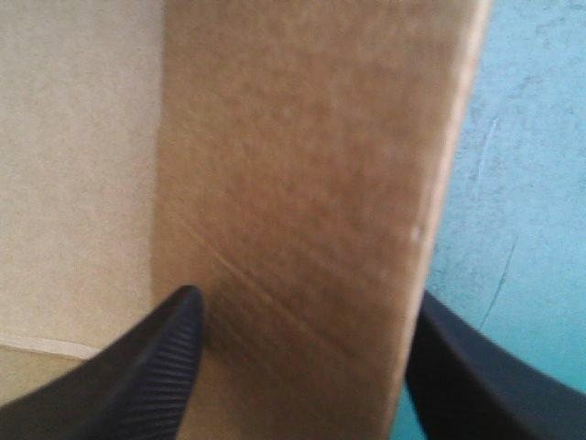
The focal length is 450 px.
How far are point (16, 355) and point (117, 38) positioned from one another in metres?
0.149

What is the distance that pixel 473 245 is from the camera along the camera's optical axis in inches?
7.48

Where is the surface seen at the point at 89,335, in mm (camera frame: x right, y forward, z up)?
(-92, 206, -62)

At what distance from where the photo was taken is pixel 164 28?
0.602ft

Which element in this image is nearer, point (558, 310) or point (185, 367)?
point (185, 367)

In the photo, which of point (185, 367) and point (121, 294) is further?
point (121, 294)

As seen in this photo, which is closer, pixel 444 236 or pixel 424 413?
pixel 424 413

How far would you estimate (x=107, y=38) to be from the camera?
0.188 meters

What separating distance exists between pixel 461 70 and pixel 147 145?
0.149m

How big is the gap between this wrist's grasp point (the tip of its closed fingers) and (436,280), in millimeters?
92

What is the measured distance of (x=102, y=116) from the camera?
0.193 meters

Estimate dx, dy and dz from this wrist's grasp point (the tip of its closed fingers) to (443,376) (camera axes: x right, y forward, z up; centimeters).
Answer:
(2.9, -3.2, -0.3)

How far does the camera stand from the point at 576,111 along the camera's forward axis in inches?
7.07

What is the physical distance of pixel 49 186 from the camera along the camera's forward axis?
19.9cm

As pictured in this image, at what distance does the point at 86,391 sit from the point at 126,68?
0.489ft

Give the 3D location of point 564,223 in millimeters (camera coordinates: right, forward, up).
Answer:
(111, 186, -10)

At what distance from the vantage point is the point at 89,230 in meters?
0.200

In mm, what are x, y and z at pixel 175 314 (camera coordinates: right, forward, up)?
(-26, 100, -26)

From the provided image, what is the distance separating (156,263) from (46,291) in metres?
0.054

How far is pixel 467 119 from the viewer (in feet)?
0.602

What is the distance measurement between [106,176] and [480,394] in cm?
17.0

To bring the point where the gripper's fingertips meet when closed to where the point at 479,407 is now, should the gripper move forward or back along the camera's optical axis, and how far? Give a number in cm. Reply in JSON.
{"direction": "back", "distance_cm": 4.9}

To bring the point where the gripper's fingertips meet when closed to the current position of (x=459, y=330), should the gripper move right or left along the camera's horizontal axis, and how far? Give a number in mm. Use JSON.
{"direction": "right", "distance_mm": 33}

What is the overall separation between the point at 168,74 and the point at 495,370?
0.156 meters

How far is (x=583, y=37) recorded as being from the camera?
0.176m
